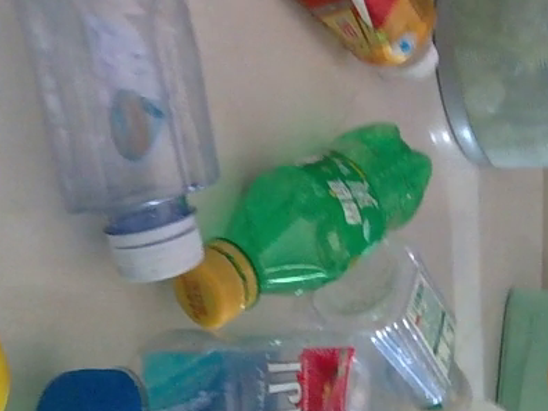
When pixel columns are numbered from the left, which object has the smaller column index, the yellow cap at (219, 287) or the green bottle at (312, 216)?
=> the yellow cap
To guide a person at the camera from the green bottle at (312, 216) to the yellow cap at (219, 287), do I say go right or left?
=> left
